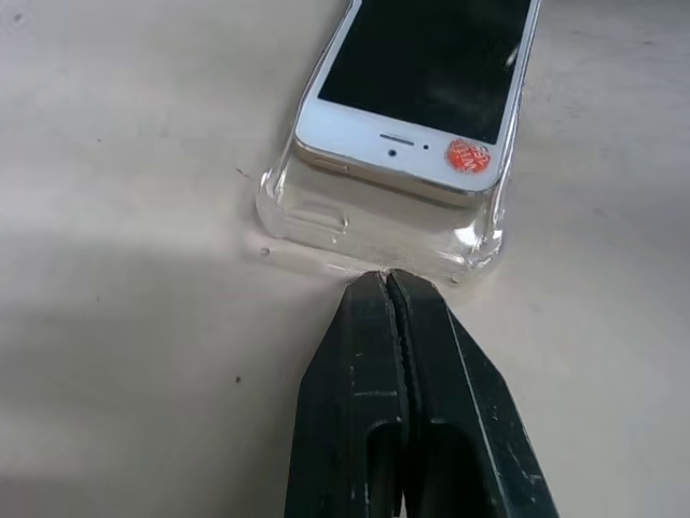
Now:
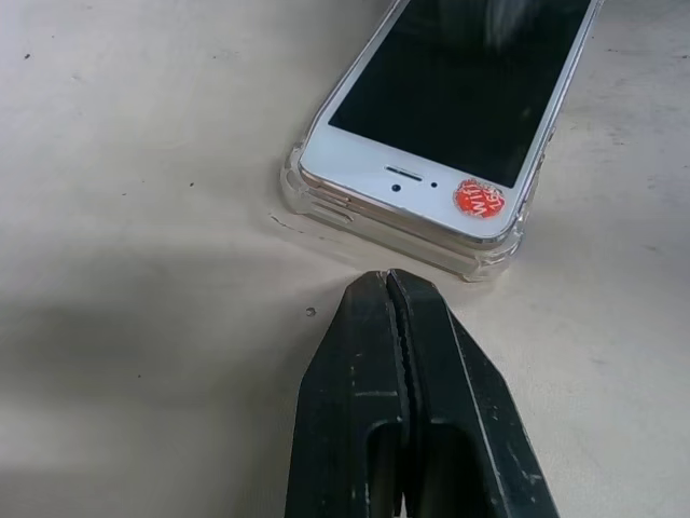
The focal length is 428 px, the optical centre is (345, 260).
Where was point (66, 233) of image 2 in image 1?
[60, 162]
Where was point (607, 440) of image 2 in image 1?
[545, 363]
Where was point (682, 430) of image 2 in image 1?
[615, 358]
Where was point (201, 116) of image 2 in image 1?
[193, 68]
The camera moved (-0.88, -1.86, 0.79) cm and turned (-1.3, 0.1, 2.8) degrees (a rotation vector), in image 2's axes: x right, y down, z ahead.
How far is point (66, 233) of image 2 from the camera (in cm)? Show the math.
Same point in image 1: (60, 162)
Lens distortion: small
With the camera's turn undone = (60, 162) rotated by (1.3, -0.1, -2.8) degrees = (53, 166)
Disparity in y = 166 - 233 = -67 px
Pixels from centre = 166 - 260 = -94 px
Depth = (focal length · move down - pixels from centre · move ahead) / disparity = (428 · (-1.86) - (-94) · 0.79) / (-67) = (-796.08 - (-74.26)) / (-67) = -721.82 / (-67) = 10.8 cm
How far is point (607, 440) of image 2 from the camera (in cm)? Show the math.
Same point in image 1: (545, 363)
Lens distortion: small
With the camera's turn undone = (545, 363) rotated by (1.3, -0.1, -2.8) degrees = (548, 343)
Disparity in y = 343 - 440 = -97 px
Pixels from centre = 343 - 260 = 83 px
Depth = (focal length · move down - pixels from centre · move ahead) / disparity = (428 · (-1.86) - 83 · 0.79) / (-97) = (-796.08 - 65.57) / (-97) = -861.65 / (-97) = 8.9 cm
